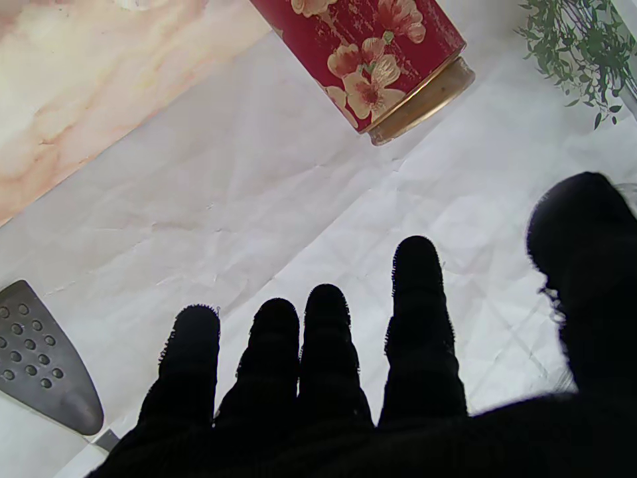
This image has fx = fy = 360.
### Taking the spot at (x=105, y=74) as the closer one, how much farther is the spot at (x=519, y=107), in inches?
around 14.4 in

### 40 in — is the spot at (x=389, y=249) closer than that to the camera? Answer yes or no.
yes

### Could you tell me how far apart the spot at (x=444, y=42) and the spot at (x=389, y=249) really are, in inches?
around 11.0 in

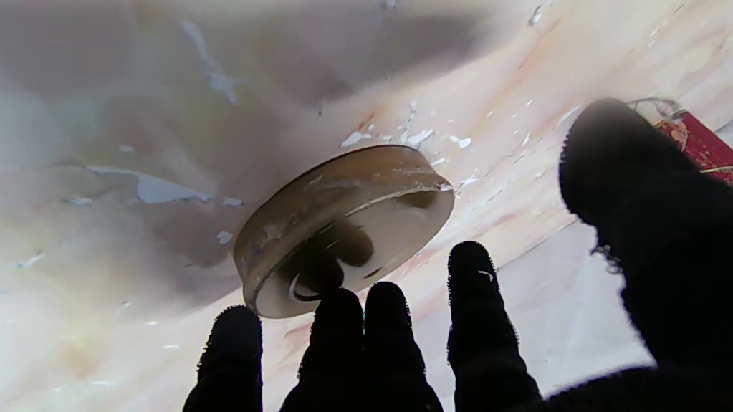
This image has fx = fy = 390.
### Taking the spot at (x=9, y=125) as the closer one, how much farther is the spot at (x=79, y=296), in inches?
around 1.9 in

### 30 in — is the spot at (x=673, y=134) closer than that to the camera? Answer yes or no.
yes

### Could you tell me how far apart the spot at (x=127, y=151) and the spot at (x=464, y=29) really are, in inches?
around 3.7 in

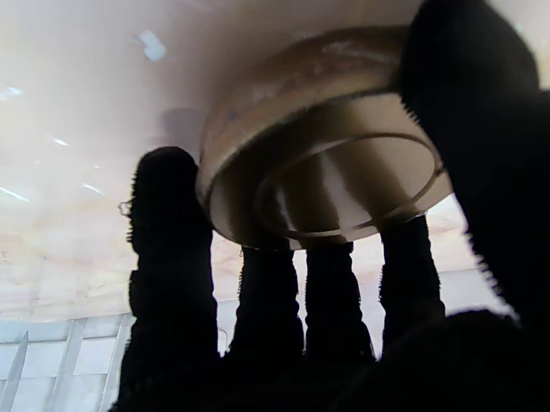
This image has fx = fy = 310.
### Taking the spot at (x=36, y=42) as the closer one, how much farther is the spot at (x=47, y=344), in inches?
around 15.8 in

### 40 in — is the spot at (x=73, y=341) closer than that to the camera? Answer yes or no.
yes

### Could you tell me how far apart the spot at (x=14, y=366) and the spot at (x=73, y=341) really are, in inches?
around 3.1 in

